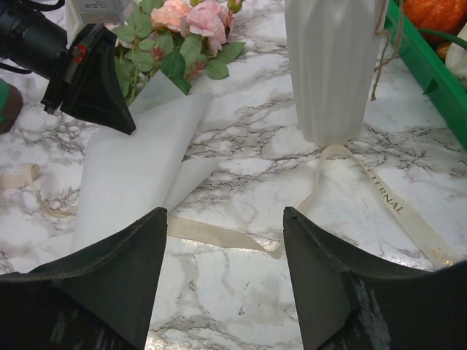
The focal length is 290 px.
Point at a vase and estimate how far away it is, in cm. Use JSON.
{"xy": [333, 40], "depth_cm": 21.6}
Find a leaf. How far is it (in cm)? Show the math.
Pixel: (230, 51)
Edge pixels: (222, 61), (238, 41)
Span in the image = √((238 - 222)² + (61 - 41)²) = 26 px
Physical span ≈ 4.4 cm
Distance from the camera = focal length × physical span / span in the image = 290 × 4.4 / 26 = 49.1 cm
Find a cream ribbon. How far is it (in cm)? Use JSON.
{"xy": [438, 251], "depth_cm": 29.7}
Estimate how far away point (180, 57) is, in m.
0.446
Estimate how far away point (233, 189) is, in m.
0.390
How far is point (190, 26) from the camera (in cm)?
43.9
